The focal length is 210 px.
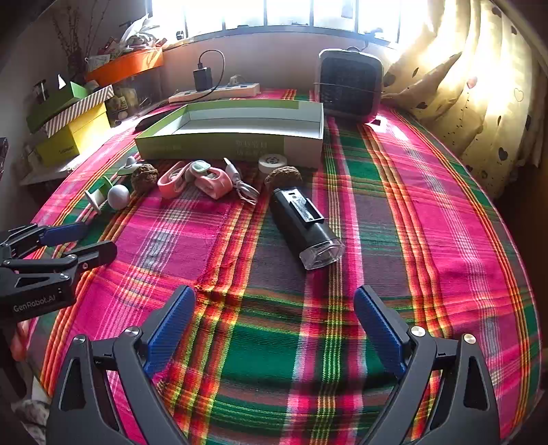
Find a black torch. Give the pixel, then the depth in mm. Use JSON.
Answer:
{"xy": [303, 224], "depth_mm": 132}

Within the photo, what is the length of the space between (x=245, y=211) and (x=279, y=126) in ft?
0.609

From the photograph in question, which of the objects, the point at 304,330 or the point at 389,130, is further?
the point at 389,130

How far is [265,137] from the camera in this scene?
0.196 meters

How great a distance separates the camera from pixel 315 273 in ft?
0.436

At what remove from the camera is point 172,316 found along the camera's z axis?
0.259ft

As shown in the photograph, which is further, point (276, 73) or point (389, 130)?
point (276, 73)

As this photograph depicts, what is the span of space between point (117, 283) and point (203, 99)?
52.0cm

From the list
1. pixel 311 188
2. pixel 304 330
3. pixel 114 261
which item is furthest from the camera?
pixel 311 188

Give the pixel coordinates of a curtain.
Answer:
[480,86]

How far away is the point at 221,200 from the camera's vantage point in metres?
0.182

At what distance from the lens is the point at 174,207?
0.587 feet

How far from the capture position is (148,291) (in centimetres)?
12.3

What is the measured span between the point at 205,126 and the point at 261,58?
41.6 cm

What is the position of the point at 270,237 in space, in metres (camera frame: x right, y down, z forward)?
(-0.002, 0.006, 0.154)

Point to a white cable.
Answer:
[245, 190]

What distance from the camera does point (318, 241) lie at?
0.404 ft

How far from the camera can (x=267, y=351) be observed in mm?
100

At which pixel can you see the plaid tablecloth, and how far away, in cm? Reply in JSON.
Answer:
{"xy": [428, 212], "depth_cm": 17.0}

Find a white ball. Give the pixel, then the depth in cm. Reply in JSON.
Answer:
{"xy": [118, 196], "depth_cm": 17.2}

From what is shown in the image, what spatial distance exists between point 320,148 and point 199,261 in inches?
5.91

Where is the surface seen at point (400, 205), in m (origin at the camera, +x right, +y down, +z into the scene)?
(0.124, -0.023, 0.176)

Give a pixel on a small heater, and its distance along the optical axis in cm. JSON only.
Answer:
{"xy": [349, 86], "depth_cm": 27.1}
